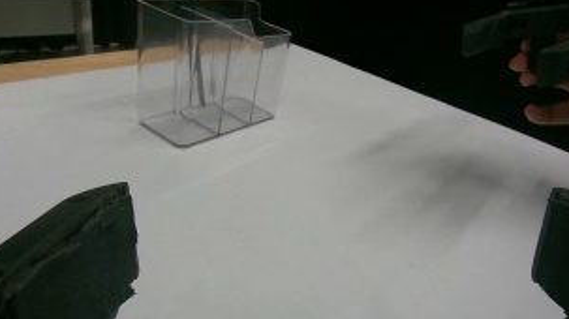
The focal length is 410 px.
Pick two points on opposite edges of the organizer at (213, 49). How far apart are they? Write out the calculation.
Real size ≈ 13.0 cm
Opposite edges: (138, 72), (282, 72)
Apparent size = 282 - 138 = 144 px
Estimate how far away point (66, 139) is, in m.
0.311
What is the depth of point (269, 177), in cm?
32.6
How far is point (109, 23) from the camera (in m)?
2.232
